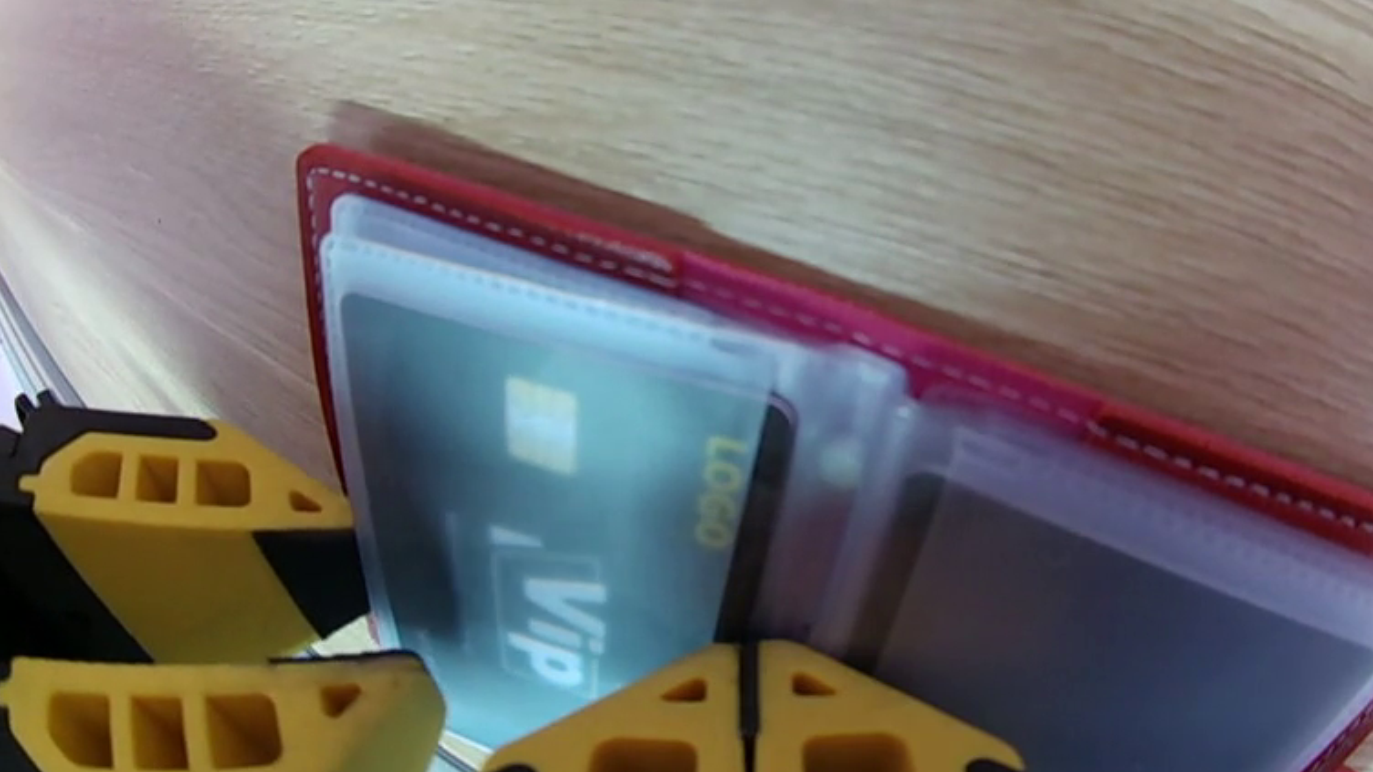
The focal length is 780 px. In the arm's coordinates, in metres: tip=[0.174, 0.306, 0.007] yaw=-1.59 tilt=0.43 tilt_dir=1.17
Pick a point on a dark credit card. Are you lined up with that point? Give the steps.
Dark credit card: at (534, 502)
Where the gripper would land: (775, 649)
Gap right in the image ≈ -0.026 m
Gap up in the image ≈ 0.023 m
Image right, in the arm's axes = (cos(yaw), sin(yaw)) = (cos(-1.59), sin(-1.59)) = (-0.019, -1.000)
Image up, in the arm's axes = (-sin(yaw), cos(yaw)) = (1.000, -0.019)
Move = gap right · image right + gap up · image up = -0.026 · (-0.019, -1.000) + 0.023 · (1.000, -0.019) = (0.023, 0.026) m
Target = tip + move = (0.174, 0.306) + (0.023, 0.026) = (0.197, 0.332) m
Distance to move = √(0.023² + 0.026²) = 0.035 m
Lined up (within 0.02 m)? 0.035 ≥ 0.02, so no
